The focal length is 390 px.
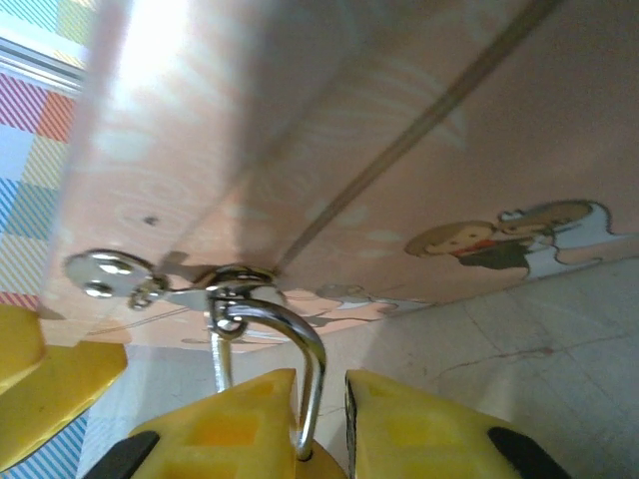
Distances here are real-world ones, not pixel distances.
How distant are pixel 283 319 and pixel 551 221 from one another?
0.05m

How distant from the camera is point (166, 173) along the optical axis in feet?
0.17

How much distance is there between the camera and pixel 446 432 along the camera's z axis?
6.6cm

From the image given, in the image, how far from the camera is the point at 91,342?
174 mm

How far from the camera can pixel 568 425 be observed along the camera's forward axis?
0.238 feet

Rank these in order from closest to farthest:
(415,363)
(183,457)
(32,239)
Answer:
(183,457) → (415,363) → (32,239)

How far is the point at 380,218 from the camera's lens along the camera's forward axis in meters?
0.06

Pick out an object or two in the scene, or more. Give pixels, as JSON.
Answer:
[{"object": "clasp", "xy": [105, 272]}]

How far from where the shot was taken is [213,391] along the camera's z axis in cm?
21.0

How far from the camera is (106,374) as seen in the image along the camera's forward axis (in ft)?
0.57

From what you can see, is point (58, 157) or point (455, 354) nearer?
point (455, 354)

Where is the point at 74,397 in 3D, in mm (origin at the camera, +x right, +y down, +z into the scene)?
(-104, 68, 168)

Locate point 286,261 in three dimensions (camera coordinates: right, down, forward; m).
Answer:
(-0.006, 0.004, 0.077)

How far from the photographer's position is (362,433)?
6.3 cm

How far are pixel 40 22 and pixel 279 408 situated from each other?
75.1cm

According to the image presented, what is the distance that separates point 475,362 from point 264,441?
54 millimetres

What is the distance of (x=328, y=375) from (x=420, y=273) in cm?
6.6

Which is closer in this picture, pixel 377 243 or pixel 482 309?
pixel 377 243
